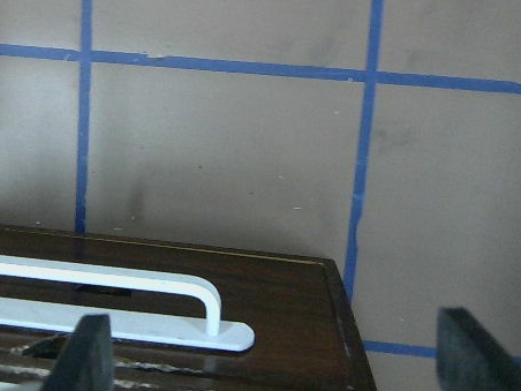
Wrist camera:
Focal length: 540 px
- What distance along the pointing axis separates the jaws from the white bar handle? Report lengths in inches. No need to be exact. Just the number.
= 6
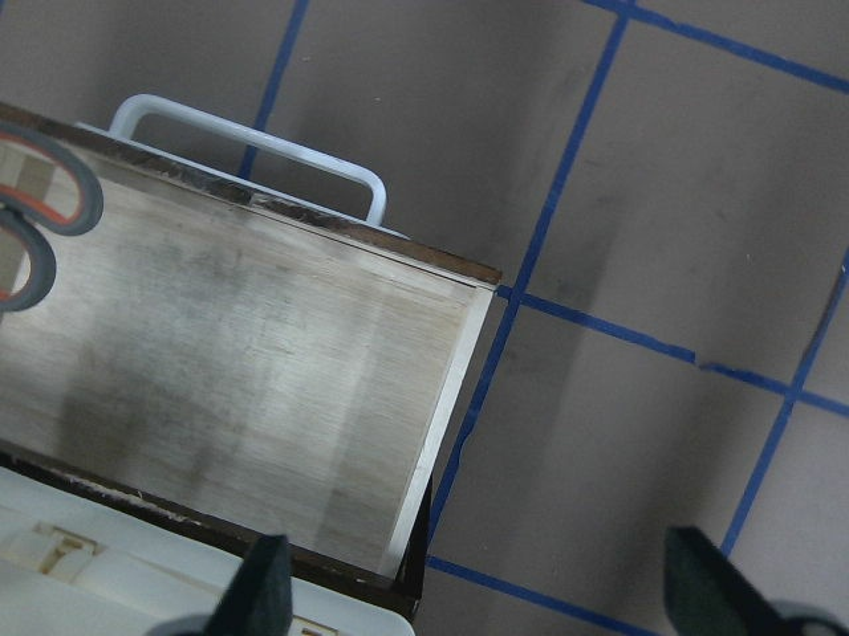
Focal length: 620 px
- What distance along the pointing axis separates the jaws from the white bar handle? Report lengths in inches. No need to be exact. Just the number.
= 8
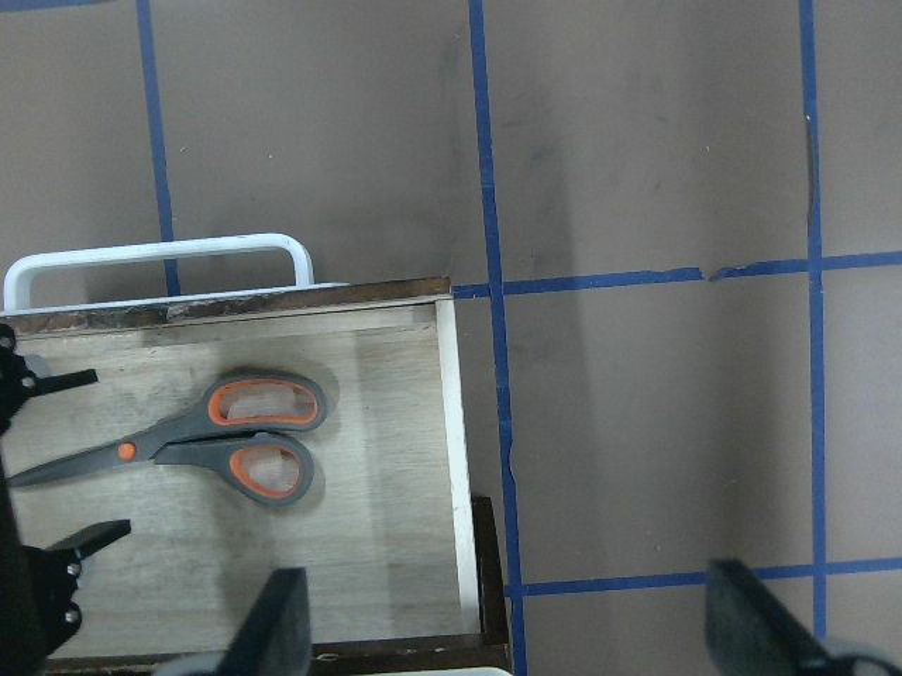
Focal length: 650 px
- What distance along the pointing axis separates the jaws from the small scissors? Report lengths in inches. No need to be exact. Just the number.
= 9
